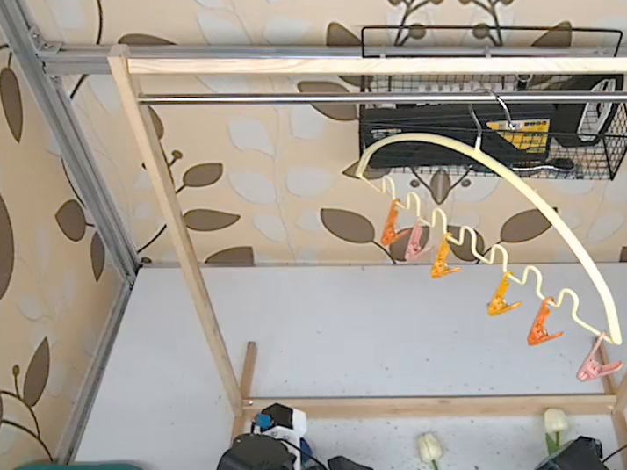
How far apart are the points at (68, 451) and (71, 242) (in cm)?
34.8
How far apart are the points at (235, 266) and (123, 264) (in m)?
0.209
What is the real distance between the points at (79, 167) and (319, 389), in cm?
54.0
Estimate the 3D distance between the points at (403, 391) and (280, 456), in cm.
45.7
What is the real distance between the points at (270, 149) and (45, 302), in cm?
42.8
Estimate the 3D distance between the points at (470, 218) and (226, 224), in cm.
44.8
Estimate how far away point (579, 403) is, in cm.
100.0
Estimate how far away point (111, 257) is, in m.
1.217
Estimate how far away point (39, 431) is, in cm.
98.6
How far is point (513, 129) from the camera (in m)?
0.833
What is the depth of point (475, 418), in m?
1.023
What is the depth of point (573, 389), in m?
1.066
